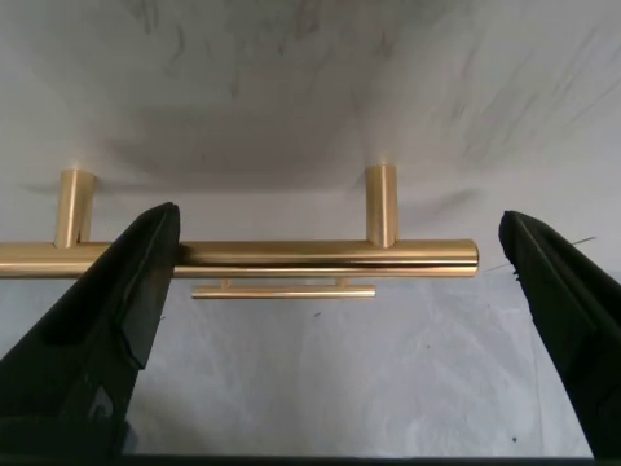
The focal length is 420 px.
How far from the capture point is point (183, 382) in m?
0.530

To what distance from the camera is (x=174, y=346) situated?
535 mm

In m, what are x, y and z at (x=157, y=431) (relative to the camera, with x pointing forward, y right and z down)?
(0.522, -0.190, 0.246)

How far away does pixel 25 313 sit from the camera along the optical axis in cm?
52.4

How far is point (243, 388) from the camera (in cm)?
52.5

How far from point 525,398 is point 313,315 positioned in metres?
0.277

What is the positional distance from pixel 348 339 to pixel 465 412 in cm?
16.5

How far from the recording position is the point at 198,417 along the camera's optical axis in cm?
52.3

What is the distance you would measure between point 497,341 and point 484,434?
11.2cm

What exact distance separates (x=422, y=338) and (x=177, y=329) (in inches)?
12.08

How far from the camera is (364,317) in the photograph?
20.79 inches

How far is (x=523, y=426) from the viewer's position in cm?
50.8

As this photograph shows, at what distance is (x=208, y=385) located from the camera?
0.528m

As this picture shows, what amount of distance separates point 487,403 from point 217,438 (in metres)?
0.331

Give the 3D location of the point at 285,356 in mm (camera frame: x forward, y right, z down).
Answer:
(528, -32, 154)

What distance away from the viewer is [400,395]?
0.516m

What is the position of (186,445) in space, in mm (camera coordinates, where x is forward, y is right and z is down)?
(512, -150, 259)

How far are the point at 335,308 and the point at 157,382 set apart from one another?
0.242 meters
